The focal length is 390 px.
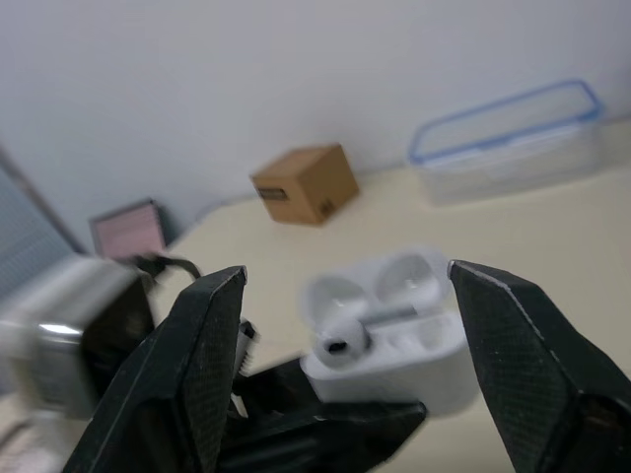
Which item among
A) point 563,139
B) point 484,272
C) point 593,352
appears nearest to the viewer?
point 593,352

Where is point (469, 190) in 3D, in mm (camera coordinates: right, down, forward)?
(205, -62, 517)

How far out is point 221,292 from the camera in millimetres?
83

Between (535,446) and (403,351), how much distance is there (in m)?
0.06

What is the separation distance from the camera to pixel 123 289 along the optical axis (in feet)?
0.48

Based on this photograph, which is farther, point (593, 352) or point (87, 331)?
point (87, 331)

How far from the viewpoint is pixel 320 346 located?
0.445ft

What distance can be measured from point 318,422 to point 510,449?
0.07 meters

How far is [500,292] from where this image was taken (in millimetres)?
77

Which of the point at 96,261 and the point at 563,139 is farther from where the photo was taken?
the point at 563,139

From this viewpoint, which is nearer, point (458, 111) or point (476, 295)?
point (476, 295)

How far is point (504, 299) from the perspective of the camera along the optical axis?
75mm

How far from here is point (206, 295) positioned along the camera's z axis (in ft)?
0.26

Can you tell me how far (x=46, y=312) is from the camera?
0.416 ft

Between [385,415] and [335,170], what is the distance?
0.55 metres

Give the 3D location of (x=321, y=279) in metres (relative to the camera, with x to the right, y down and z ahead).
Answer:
(0.002, 0.016, 0.149)

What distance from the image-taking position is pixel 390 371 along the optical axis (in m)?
0.13

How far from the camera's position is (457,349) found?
12.3cm

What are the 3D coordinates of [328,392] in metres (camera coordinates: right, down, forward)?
(0.004, 0.055, 0.136)

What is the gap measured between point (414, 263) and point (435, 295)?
0.046 feet

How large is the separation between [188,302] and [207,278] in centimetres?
1.5

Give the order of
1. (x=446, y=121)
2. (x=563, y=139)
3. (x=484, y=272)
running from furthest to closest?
(x=446, y=121)
(x=563, y=139)
(x=484, y=272)

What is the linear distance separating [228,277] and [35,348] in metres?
0.08
